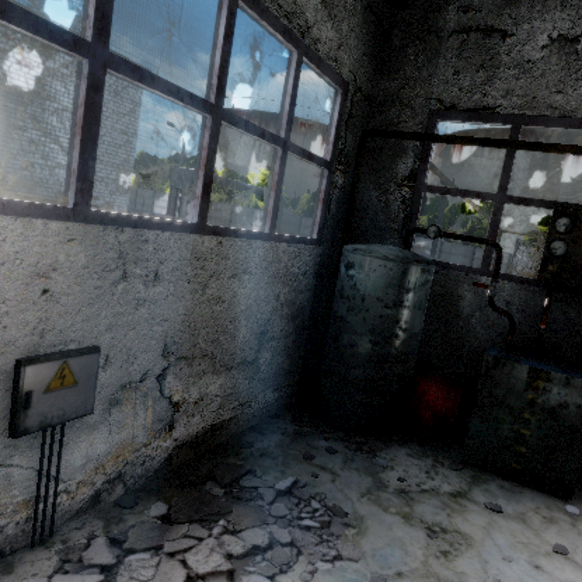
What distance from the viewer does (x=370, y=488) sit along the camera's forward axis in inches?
206

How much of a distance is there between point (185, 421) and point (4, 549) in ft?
6.10

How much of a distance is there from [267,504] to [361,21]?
6615 mm

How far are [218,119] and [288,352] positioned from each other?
3582mm

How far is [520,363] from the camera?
18.5 feet

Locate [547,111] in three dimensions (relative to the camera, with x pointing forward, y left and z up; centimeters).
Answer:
(618, -379, 264)

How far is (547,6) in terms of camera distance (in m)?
6.12

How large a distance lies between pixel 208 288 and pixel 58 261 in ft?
5.59

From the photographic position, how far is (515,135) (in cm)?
646

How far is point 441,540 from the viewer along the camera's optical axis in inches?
175

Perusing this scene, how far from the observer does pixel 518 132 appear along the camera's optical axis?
6436 mm

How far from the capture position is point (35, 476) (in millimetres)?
3783

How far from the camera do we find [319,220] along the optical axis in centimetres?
692

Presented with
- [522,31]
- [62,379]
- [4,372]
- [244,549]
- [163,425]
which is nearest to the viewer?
[4,372]

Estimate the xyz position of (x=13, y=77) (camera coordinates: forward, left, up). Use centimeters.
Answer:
(2516, 1426, 1113)

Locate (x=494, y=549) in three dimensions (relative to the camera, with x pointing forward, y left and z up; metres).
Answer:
(4.41, -2.09, -2.64)

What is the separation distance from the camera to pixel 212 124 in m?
4.57

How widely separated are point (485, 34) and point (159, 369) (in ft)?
21.9

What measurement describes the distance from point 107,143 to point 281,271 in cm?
2834

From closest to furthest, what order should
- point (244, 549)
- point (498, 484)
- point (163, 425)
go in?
point (244, 549)
point (163, 425)
point (498, 484)

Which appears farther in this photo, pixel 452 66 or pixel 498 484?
pixel 452 66

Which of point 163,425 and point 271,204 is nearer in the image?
point 163,425

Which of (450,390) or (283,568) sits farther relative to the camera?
(450,390)
